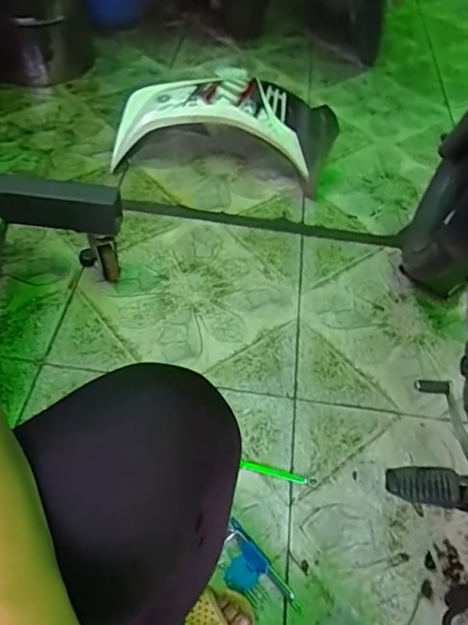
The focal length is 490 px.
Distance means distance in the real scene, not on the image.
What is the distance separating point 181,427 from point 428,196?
1113 millimetres

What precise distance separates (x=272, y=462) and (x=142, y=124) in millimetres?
975

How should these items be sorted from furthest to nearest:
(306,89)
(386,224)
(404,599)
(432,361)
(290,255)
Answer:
(306,89)
(386,224)
(290,255)
(432,361)
(404,599)

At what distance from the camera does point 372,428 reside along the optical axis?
0.928m

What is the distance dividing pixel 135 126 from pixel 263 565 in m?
1.136

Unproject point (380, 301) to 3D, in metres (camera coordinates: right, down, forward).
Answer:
(0.341, -0.023, 1.148)

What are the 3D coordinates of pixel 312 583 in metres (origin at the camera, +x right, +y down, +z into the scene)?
(0.124, 0.424, 0.735)

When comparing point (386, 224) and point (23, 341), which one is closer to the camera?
point (23, 341)

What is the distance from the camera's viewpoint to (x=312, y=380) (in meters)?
0.991

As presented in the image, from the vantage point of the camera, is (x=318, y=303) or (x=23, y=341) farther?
(x=318, y=303)

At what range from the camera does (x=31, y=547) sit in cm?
26.4

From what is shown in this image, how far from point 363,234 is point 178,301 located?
0.545 meters

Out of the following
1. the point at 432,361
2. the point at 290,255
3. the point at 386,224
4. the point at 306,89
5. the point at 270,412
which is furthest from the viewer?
the point at 306,89

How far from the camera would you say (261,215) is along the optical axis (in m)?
1.329

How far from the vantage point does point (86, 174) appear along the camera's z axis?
55.10 inches

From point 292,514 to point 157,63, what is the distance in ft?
5.147

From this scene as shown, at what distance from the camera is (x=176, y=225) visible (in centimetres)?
125.7

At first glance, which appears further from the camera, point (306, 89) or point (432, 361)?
point (306, 89)

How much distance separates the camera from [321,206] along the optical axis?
1.371 m

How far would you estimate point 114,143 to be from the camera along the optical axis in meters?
1.380

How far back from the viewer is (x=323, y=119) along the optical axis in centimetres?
132.6

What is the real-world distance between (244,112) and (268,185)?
19.7 cm

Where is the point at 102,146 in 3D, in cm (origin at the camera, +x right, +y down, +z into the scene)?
(-37.2, -46.6, 143.3)
